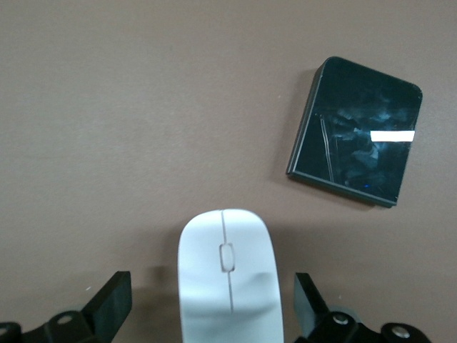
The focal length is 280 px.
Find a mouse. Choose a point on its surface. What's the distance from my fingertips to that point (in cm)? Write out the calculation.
Where the fingertips would meet: at (213, 279), depth ≈ 16.4 cm
Mouse: at (227, 273), depth ≈ 15.4 cm
Forward = object depth - fingertip depth = 15.4 - 16.4 = -1.0 cm
Right of the fingertips ≈ 0.8 cm
Down from the fingertips ≈ -0.7 cm
Distance = √(forward² + right² + down²) = √((-1.0)² + 0.8² + (-0.7)²) = 1.5 cm
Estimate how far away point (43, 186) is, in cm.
17.0
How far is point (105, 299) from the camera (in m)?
0.122
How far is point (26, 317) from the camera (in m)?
0.165
